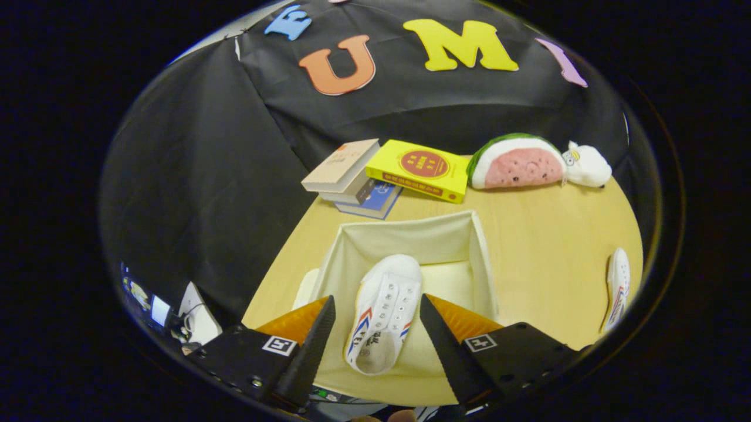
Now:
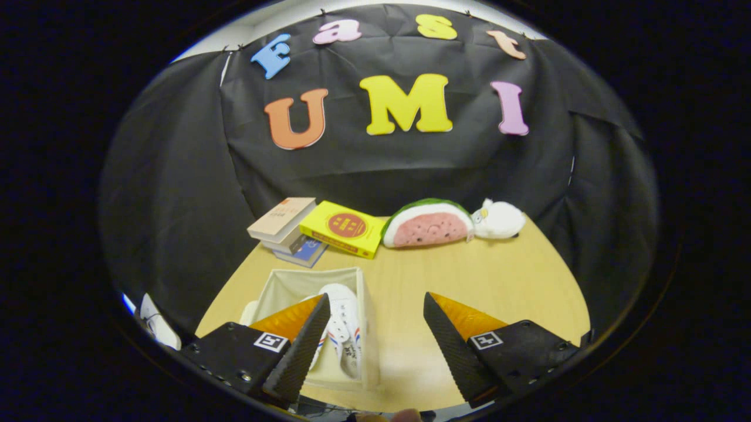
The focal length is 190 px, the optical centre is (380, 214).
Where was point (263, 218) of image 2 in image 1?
[319, 168]
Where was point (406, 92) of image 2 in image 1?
[458, 33]
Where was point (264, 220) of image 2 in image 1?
[321, 169]
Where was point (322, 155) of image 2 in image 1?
[378, 95]
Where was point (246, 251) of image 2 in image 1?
[302, 208]
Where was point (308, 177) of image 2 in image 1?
[365, 120]
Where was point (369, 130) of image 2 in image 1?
[429, 66]
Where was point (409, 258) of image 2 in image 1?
[504, 203]
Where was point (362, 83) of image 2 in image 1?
[406, 25]
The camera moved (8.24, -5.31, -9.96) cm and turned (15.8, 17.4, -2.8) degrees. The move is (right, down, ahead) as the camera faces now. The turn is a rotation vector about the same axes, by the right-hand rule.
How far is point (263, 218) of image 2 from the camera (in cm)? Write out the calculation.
Same point in image 1: (319, 168)
Lens distortion: too large to triangulate
Estimated depth ≈ 63.8 cm
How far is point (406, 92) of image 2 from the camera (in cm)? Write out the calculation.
Same point in image 1: (458, 33)
Lens distortion: too large to triangulate
Estimated depth ≈ 62.2 cm
